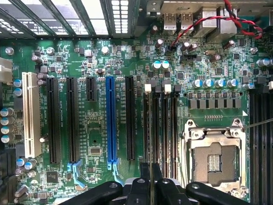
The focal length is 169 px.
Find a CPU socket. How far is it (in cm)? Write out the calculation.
Location: (213, 160)
Endpoints: (182, 155), (245, 155)
Span in the image = 245 − 182 = 63 px
Real span ≈ 7.5 cm
Depth = focal length × real span ÷ span in the image = 169 × 7.5 ÷ 63 = 20.1 cm
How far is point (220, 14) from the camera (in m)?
0.160
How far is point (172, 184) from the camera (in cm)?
9.8
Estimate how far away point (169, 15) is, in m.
0.169
